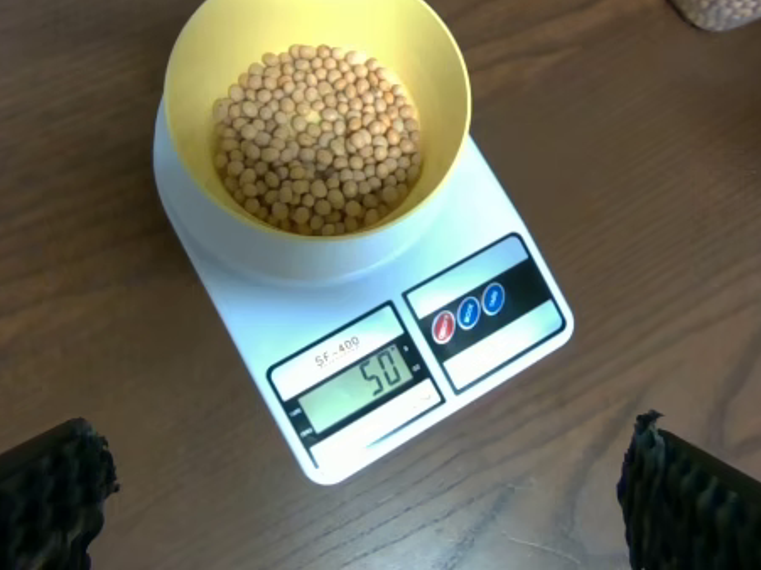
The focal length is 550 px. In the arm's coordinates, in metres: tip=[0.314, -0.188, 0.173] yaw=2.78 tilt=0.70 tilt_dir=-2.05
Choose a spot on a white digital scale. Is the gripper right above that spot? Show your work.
White digital scale: at (375, 349)
Where the gripper would land: (333, 423)
Gap right in the image ≈ 0.019 m
Gap up in the image ≈ 0.034 m
Image right, in the arm's axes = (cos(yaw), sin(yaw)) = (cos(2.78), sin(2.78)) = (-0.935, 0.354)
Image up, in the arm's axes = (-sin(yaw), cos(yaw)) = (-0.354, -0.935)
Move = gap right × image right + gap up × image up = 0.019 × (-0.935, 0.354) + 0.034 × (-0.354, -0.935) = (-0.030, -0.025) m
New position = tip + move = (0.314, -0.188) + (-0.030, -0.025) = (0.284, -0.213) m
Distance to move = √((-0.030)² + (-0.025)²) = 0.039 m
Lined up (within 0.02 m)? 0.039 ≥ 0.02, so no
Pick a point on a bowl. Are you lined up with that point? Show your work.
Bowl: at (311, 4)
Where the gripper would land: (333, 423)
Gap right in the image ≈ -0.015 m
Gap up in the image ≈ 0.176 m
Image right, in the arm's axes = (cos(yaw), sin(yaw)) = (cos(2.78), sin(2.78)) = (-0.935, 0.354)
Image up, in the arm's axes = (-sin(yaw), cos(yaw)) = (-0.354, -0.935)
Move = gap right × image right + gap up × image up = -0.015 × (-0.935, 0.354) + 0.176 × (-0.354, -0.935) = (-0.048, -0.170) m
New position = tip + move = (0.314, -0.188) + (-0.048, -0.170) = (0.266, -0.358) m
Distance to move = √((-0.048)² + (-0.170)²) = 0.177 m
Lined up (within 0.02 m)? 0.177 ≥ 0.02, so no
